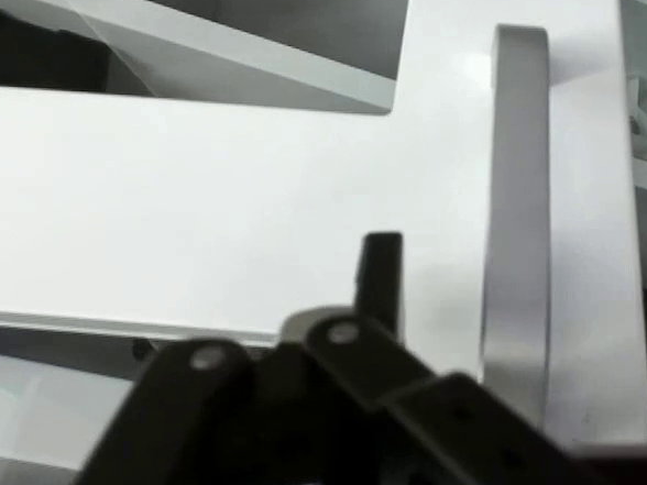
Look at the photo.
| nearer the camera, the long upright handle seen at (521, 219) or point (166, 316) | The long upright handle seen at (521, 219) |
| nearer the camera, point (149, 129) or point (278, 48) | Point (149, 129) |
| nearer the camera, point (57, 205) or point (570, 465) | Point (570, 465) |
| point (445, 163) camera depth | 199mm |
